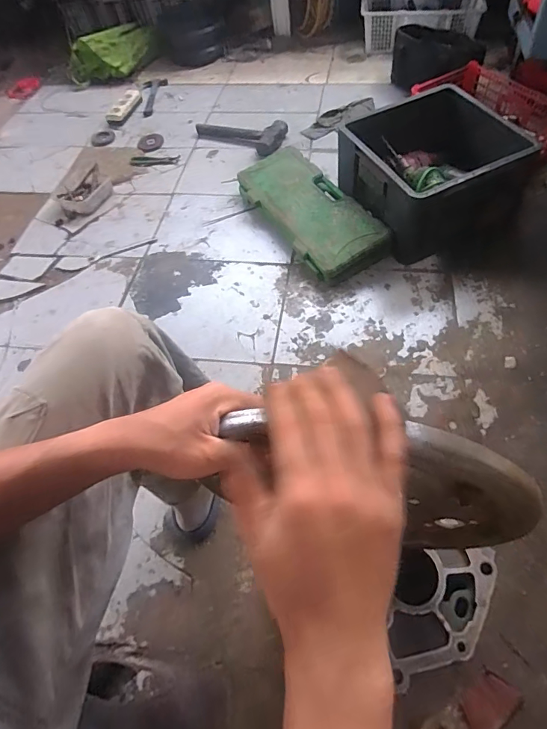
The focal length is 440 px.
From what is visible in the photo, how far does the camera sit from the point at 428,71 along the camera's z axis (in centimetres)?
139.7

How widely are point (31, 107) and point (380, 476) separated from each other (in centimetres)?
210.4

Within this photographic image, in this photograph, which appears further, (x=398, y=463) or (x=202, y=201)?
(x=202, y=201)

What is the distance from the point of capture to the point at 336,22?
1.80 metres

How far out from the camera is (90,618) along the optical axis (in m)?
0.44

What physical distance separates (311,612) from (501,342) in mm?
859

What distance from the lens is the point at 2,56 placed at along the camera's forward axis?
1874mm

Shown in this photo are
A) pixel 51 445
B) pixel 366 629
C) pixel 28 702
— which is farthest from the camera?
pixel 28 702

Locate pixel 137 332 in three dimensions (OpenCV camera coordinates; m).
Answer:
(-0.135, -0.036, 0.452)

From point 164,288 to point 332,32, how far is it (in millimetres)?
1626

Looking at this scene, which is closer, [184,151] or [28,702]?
[28,702]

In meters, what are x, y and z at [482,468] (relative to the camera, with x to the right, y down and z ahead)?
(0.138, 0.066, 0.290)

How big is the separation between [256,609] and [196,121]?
153.5 centimetres

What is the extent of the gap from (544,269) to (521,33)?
86.1 cm

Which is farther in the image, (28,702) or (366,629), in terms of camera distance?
(28,702)

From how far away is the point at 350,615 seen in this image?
0.23 meters

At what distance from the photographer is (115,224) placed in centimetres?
127.5

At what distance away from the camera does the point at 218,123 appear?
4.978 ft

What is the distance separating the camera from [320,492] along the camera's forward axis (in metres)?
0.24

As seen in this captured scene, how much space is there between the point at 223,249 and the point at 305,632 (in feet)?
3.46

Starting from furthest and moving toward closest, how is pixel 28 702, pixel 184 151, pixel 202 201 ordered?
1. pixel 184 151
2. pixel 202 201
3. pixel 28 702

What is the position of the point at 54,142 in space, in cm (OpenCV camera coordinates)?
(-83.5, -86.4, 164.2)

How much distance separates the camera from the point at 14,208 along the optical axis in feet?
4.56
